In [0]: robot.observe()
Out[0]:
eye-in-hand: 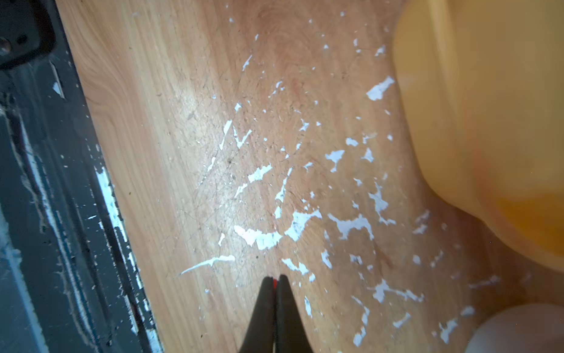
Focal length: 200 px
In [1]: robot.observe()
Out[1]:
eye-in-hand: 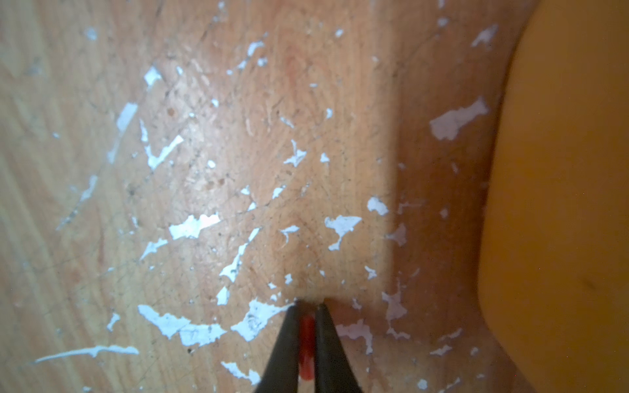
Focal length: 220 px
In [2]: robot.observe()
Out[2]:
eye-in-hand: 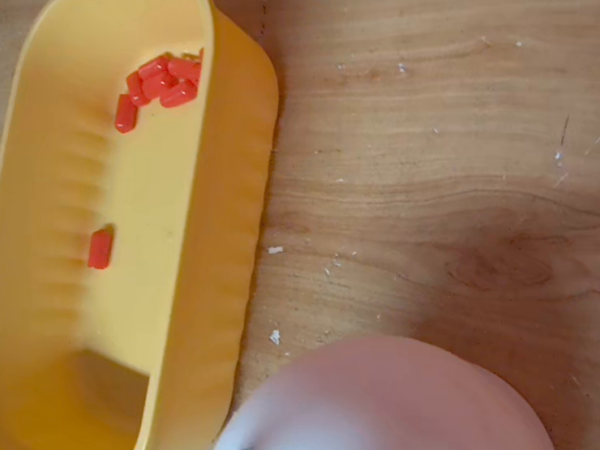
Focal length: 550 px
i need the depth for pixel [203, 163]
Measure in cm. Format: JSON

{"answer_cm": 25.7}

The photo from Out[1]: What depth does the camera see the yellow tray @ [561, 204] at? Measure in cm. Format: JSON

{"answer_cm": 5.1}

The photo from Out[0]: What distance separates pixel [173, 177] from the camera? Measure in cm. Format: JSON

{"answer_cm": 16.9}

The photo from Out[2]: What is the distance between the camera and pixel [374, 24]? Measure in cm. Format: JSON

{"answer_cm": 28.3}

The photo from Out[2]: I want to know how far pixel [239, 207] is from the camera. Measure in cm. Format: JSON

{"answer_cm": 28.3}

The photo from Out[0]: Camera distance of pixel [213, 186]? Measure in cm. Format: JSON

{"answer_cm": 16.7}

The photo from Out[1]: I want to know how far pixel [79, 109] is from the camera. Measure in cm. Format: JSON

{"answer_cm": 7.7}

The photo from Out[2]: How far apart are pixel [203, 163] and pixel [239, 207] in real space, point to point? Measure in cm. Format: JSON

{"answer_cm": 3.5}

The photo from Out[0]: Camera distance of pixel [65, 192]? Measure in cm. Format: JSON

{"answer_cm": 17.9}

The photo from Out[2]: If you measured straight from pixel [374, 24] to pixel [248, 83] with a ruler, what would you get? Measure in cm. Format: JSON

{"answer_cm": 7.1}

